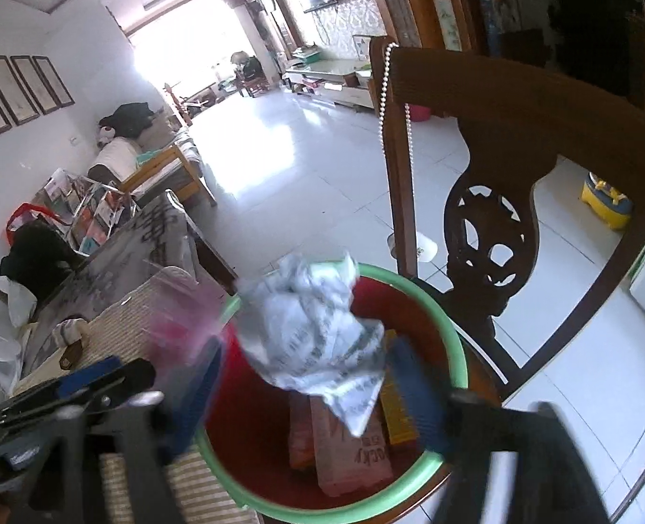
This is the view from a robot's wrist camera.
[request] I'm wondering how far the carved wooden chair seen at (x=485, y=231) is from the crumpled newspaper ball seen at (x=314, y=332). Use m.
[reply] 0.342
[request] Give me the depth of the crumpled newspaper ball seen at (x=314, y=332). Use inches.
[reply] 4.6
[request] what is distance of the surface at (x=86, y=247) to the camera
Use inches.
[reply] 42.9
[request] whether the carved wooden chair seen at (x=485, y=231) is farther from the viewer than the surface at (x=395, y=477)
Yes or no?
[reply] yes
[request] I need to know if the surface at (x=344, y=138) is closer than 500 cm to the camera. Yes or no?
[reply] yes
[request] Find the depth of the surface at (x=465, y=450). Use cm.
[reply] 5.4
